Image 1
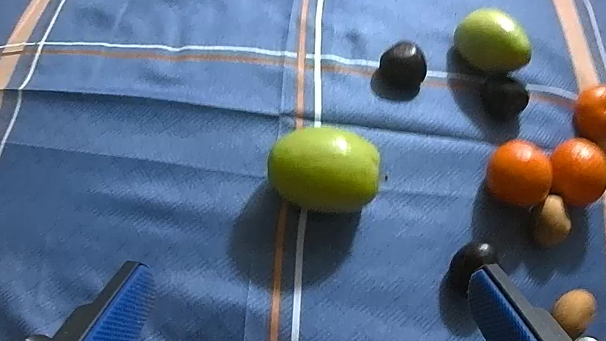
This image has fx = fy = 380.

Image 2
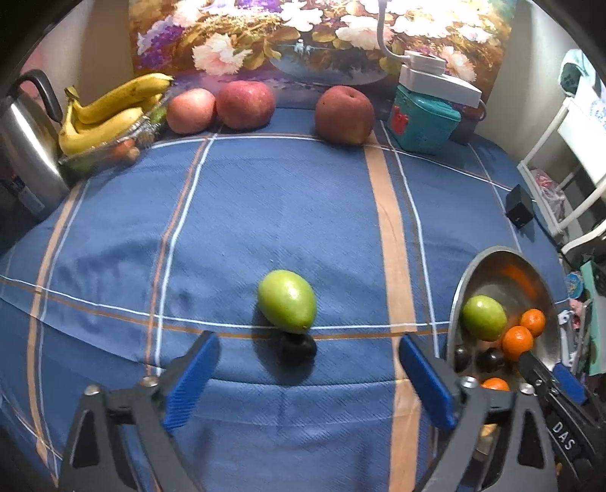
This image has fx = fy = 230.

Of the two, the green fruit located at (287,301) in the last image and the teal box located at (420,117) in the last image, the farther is the teal box.
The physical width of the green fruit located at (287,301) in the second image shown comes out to 45 millimeters.
